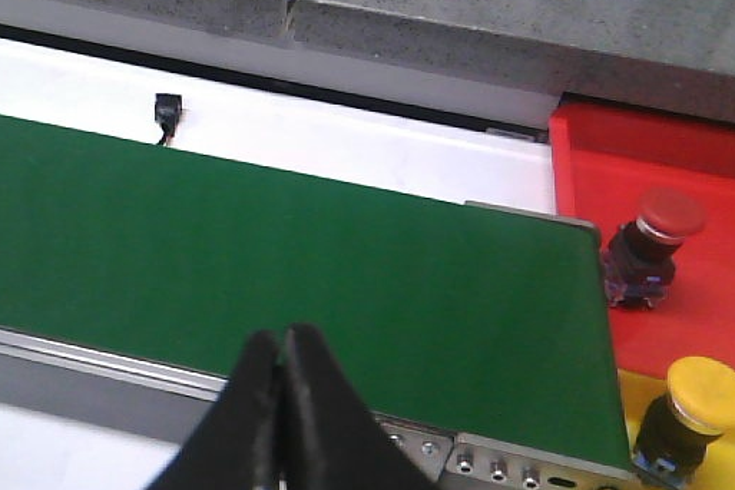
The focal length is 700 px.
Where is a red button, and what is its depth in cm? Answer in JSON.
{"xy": [671, 211], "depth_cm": 41.3}
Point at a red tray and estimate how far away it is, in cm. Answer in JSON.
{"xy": [613, 154], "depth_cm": 56.7}
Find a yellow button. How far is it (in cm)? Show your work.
Location: (705, 387)
Edge pixels: (704, 357), (704, 429)
Apparent size = 429 - 357 = 72 px
Physical size ≈ 3.5 cm
Distance from the camera = focal length · physical size / apparent size = 700 · 3.5 / 72 = 34.0 cm
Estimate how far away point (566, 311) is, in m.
0.366
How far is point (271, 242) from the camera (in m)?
0.386
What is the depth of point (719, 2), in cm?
58.1
